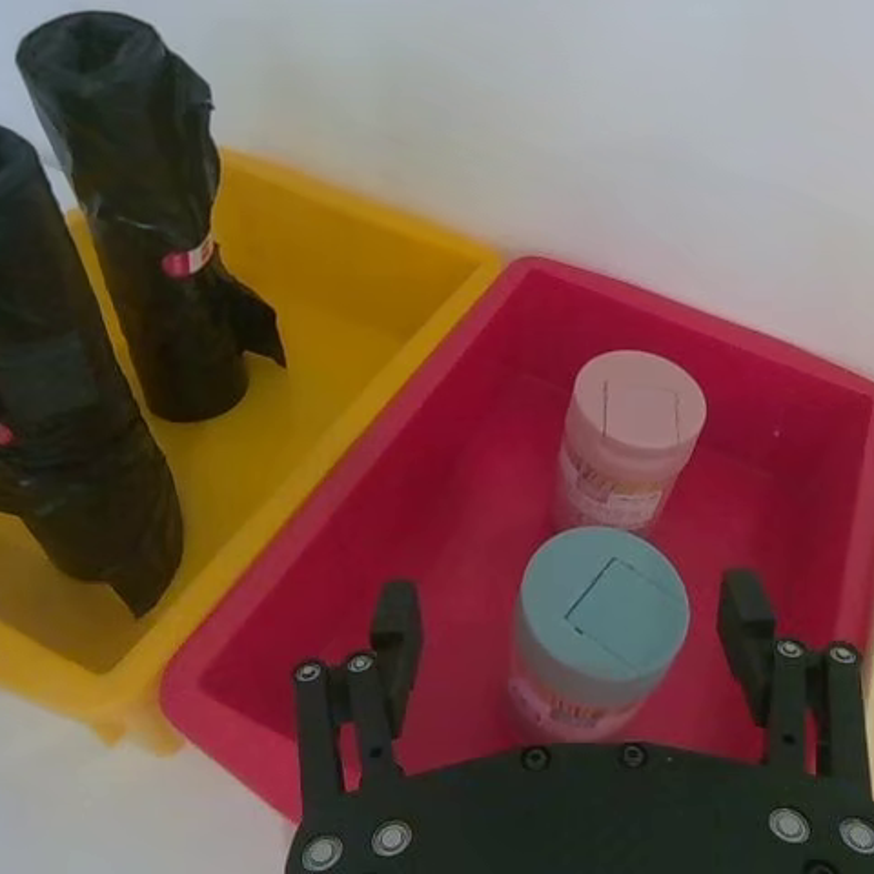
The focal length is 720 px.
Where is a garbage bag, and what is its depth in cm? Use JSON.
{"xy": [122, 108], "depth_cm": 22.0}
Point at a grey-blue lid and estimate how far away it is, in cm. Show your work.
Position in the image: (603, 610)
Edge pixels: (581, 699), (623, 531)
Apparent span = √((623 - 581)² + (699 - 531)²) = 173 px
Real span ≈ 5.1 cm
Depth = focal length · real span / apparent span = 720 · 5.1 / 173 = 21.2 cm
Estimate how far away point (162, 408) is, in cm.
32.0
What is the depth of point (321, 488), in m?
0.23
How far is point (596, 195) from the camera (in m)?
0.32
